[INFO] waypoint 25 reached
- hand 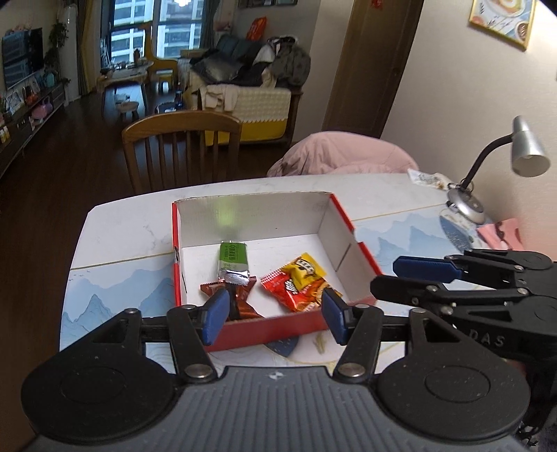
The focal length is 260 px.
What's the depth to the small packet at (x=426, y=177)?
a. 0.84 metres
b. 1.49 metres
a
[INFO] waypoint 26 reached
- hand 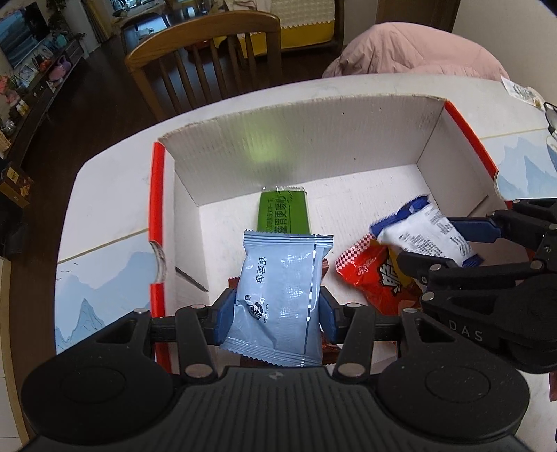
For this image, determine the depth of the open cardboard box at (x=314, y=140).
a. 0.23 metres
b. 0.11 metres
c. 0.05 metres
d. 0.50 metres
a
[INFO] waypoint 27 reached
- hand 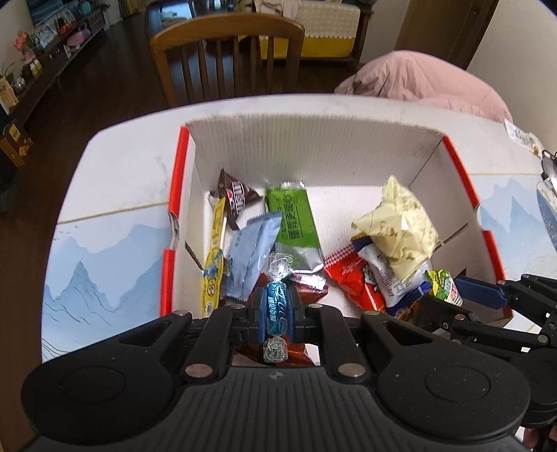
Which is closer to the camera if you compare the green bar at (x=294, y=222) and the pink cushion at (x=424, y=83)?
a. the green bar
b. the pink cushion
a
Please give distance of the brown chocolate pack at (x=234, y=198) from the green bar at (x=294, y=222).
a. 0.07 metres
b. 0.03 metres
a
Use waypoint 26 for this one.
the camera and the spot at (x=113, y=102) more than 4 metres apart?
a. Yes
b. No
b
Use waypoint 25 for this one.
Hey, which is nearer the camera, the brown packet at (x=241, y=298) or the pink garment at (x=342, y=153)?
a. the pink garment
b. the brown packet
b
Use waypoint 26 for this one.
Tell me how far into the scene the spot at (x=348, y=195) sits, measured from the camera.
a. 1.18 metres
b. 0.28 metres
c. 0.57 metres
b
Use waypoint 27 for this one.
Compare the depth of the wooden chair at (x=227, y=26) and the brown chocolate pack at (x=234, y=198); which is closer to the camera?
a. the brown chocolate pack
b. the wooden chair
a
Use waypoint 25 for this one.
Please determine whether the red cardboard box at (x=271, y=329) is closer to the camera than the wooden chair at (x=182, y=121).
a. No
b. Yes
b
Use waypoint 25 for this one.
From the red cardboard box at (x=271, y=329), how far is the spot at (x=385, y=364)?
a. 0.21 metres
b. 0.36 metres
a
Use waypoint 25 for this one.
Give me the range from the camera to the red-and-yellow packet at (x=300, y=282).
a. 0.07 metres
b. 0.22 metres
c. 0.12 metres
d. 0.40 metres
d
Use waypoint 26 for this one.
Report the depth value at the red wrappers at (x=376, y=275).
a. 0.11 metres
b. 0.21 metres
b
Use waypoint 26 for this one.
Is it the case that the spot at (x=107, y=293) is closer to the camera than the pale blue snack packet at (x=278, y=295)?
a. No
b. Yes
a
